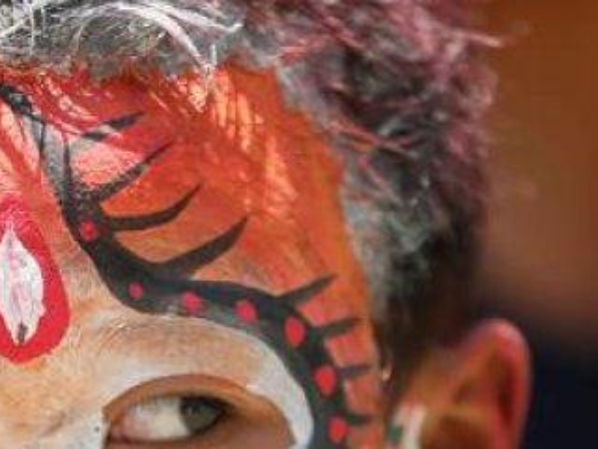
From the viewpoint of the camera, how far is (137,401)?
11.6 feet

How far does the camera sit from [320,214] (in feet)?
12.0

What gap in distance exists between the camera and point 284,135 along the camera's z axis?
12.0 ft

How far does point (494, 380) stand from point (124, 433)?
58cm

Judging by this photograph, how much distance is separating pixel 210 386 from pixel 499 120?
3.98 meters

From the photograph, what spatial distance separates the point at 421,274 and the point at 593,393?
403cm

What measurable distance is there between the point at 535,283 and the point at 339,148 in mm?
4203

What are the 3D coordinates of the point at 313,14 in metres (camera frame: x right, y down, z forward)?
(0.01, -0.13, 3.74)

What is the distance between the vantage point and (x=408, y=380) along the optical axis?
12.7 feet

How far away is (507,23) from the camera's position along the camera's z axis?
7.89m

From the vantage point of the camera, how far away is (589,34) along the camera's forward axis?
7925 millimetres

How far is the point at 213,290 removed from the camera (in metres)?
3.54

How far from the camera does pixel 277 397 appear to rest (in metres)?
3.59

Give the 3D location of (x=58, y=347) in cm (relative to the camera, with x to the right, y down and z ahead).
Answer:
(-14, 7, 348)

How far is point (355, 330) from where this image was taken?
3.70m

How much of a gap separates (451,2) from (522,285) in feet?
12.5

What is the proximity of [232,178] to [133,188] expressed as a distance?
7 centimetres

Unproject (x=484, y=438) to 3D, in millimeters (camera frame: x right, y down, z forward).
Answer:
(127, 146, 4044)
